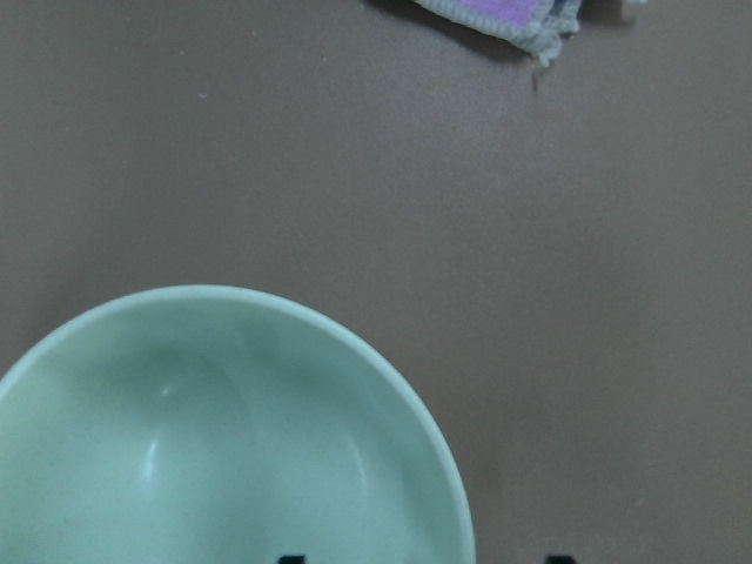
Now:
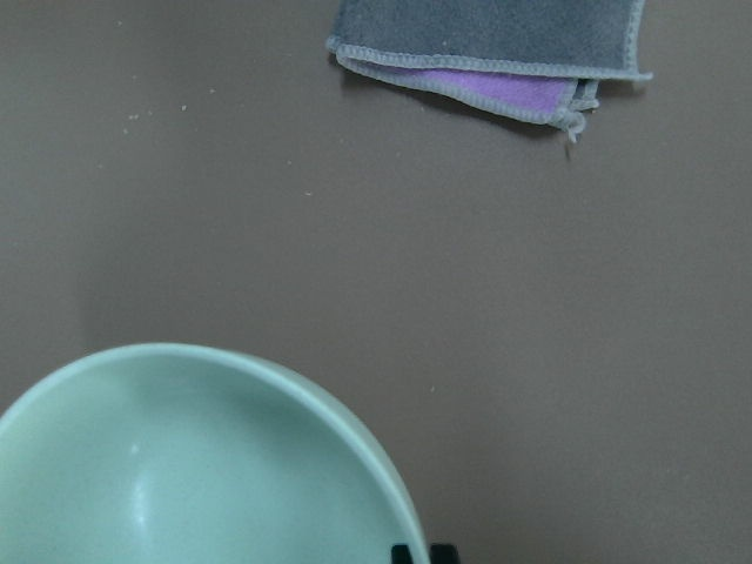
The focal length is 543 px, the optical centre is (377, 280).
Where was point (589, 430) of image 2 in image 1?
[526, 432]
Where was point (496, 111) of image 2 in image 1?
[454, 17]
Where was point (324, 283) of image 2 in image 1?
[210, 213]
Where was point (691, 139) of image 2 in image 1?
[682, 85]
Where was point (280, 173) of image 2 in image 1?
[169, 64]
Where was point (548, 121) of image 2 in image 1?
[516, 37]
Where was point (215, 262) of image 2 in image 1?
[67, 170]
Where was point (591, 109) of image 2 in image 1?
[569, 34]
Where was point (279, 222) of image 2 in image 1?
[159, 127]
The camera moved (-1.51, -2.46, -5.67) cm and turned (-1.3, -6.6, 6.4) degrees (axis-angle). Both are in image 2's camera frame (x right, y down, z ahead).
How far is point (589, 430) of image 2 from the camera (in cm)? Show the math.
In image 1: (526, 432)
Lens distortion: small
Without the rotation = (526, 432) rotated by (1.3, 6.6, -6.4) degrees = (611, 403)
Disparity in y = 403 - 430 = -27 px
Pixels from centre = 403 - 280 = 123 px
Depth = (focal length · move down - pixels from centre · move ahead) / disparity = (543 · (-2.46) - 123 · (-5.67)) / (-27) = (-1335.78 - (-697.41)) / (-27) = -638.37 / (-27) = 23.6 cm
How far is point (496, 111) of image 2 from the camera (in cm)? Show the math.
In image 1: (454, 17)
Lens distortion: small
Without the rotation = (454, 17) rotated by (1.3, 6.6, -6.4) degrees = (488, -15)
Disparity in y = -15 - 111 = -126 px
Pixels from centre = -15 - 280 = -295 px
Depth = (focal length · move down - pixels from centre · move ahead) / disparity = (543 · (-2.46) - (-295) · (-5.67)) / (-126) = (-1335.78 - 1672.65) / (-126) = -3008.43 / (-126) = 23.9 cm
